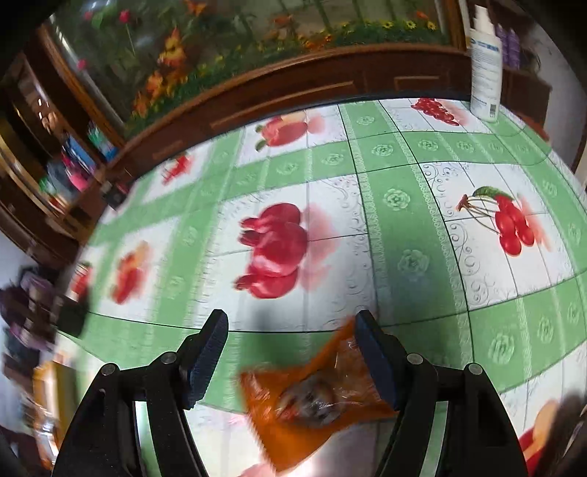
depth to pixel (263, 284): 16.6 centimeters
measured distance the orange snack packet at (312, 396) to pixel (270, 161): 23.4 centimeters
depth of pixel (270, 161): 24.4 centimeters
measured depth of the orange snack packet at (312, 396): 9.9 centimeters
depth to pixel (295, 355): 13.1 centimeters
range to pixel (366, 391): 9.9 centimeters
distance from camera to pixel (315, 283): 15.3 centimeters
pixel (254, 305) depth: 15.9 centimeters
